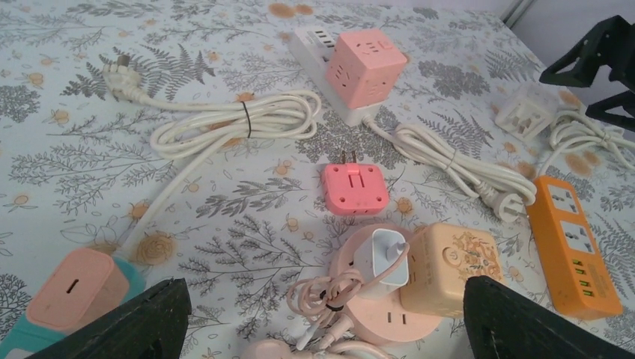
Suppose someone pokes the tan cube at [453, 254] so it slides left in the picture; does it go toward the centre or away from the centre of the frame?
toward the centre

If a gradient fades the image to black at its bottom edge, which of the tan cube at [453, 254] or the pink plug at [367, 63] would be dimmed more?
the tan cube

In image coordinates where y increases downward, which object has the bigger y value: the tan cube at [453, 254] or the pink plug?
the tan cube

